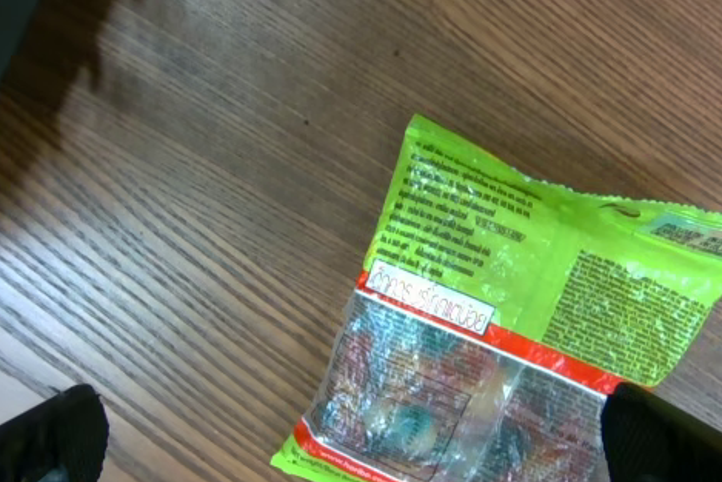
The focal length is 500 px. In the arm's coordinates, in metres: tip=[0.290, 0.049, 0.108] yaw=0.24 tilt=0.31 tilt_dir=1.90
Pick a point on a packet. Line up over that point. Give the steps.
Packet: at (538, 287)
Where the gripper would land: (363, 282)
Error right in the picture ~ 0.065 m
Error up in the picture ~ 0.002 m
Picture right, in the arm's axes = (cos(yaw), sin(yaw)) = (cos(0.24), sin(0.24)) = (0.971, 0.238)
Picture up, in the arm's axes = (-sin(yaw), cos(yaw)) = (-0.238, 0.971)
Move = error right * picture right + error up * picture up = 0.065 * (0.971, 0.238) + 0.002 * (-0.238, 0.971) = (0.063, 0.017) m
New position = tip + move = (0.290, 0.049) + (0.063, 0.017) = (0.353, 0.066) m
Length of the move = sqrt(0.063**2 + 0.017**2) = 0.065 m
Lined up already (within 0.02 m)? 0.065 >= 0.02, so no
